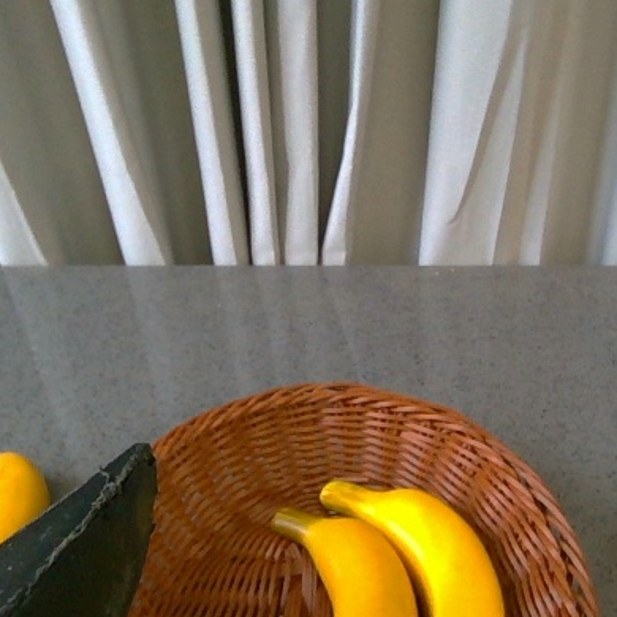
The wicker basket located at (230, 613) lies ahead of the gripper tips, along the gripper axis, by 0.128 metres.
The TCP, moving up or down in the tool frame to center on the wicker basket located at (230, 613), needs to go 0.219 metres down.
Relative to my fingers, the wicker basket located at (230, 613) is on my left.
